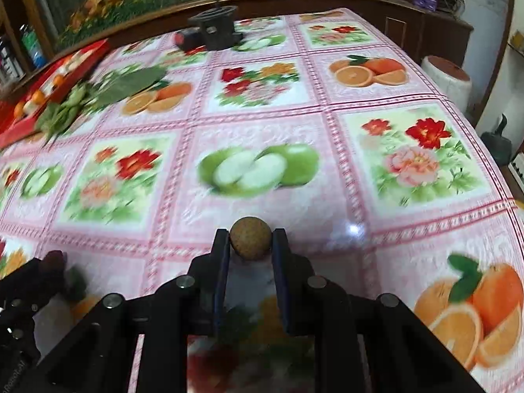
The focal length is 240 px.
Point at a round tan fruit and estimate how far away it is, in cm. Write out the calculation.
Position in the image: (251, 238)
Opposite edges: (230, 238), (271, 238)
Apparent span = 271 - 230 = 41 px
True span: about 2.0 cm
Distance = focal length * true span / apparent span = 240 * 2.0 / 41 = 11.7 cm
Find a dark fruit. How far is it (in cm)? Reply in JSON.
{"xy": [56, 258], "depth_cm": 12.1}
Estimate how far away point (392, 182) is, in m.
0.134
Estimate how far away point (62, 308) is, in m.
0.110
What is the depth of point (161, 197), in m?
0.161
